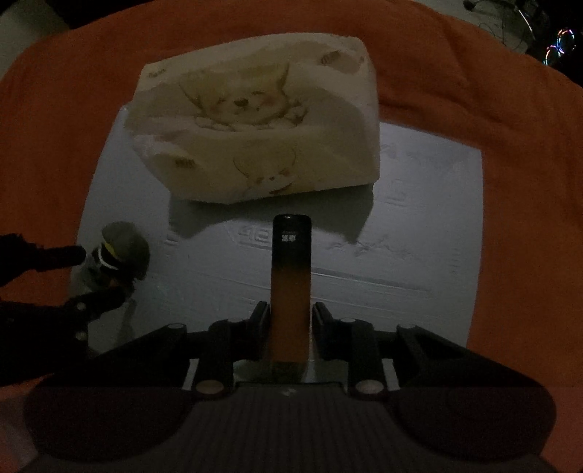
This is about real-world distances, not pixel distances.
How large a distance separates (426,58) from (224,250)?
13.21 inches

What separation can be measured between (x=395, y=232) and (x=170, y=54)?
0.421m

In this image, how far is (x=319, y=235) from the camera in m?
0.211

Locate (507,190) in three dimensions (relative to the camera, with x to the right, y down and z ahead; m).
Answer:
(0.227, -0.064, 0.218)

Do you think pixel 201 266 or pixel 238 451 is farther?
pixel 201 266

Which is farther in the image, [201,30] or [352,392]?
[201,30]

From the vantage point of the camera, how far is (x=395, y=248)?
8.10 inches

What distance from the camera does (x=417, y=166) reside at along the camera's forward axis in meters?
0.213

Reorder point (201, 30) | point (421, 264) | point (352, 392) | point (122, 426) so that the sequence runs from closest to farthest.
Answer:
point (122, 426) → point (352, 392) → point (421, 264) → point (201, 30)

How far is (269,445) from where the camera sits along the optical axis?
3.9 centimetres

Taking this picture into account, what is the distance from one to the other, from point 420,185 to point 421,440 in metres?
0.214

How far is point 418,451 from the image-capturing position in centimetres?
3.4

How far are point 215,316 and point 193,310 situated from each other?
0.069 ft

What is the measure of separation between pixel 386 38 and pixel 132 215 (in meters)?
0.375

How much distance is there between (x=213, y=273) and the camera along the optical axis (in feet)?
0.696

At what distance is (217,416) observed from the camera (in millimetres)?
46

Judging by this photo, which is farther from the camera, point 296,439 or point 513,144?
point 513,144

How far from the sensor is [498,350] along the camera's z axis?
20.3 cm

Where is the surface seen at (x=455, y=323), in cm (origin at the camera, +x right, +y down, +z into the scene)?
(13.8, 6.4, 19.7)

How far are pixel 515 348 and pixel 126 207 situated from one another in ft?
1.403

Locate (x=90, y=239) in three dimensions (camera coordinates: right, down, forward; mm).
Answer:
(-223, -10, 229)

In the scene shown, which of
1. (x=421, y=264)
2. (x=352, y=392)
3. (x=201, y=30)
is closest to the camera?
(x=352, y=392)

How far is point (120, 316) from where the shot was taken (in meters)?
0.216
